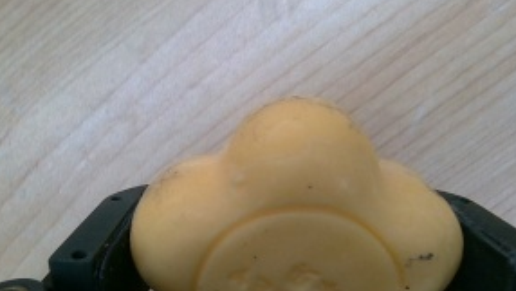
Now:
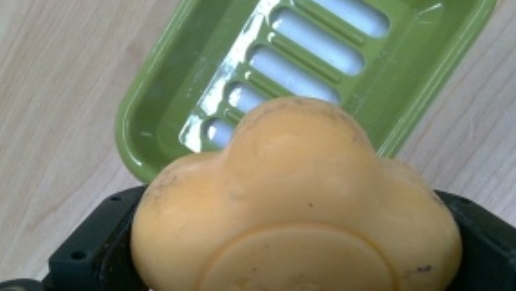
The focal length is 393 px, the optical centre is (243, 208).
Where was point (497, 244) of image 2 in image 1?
on the gripper
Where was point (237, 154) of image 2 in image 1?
moved
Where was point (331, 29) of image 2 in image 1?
out of view
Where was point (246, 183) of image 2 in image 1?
moved
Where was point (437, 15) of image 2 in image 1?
out of view
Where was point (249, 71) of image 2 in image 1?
out of view
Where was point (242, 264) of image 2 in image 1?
moved
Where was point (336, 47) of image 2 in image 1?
out of view
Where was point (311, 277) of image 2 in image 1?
moved
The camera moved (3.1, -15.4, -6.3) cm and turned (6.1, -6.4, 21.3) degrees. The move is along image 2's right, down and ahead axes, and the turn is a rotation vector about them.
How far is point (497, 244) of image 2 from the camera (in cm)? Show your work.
In image 1: it moves with the camera, so can't triangulate
Depth by eye ≈ 6.8 cm
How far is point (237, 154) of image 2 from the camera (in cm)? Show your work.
In image 1: it moved, so can't triangulate
Depth by eye ≈ 6.0 cm
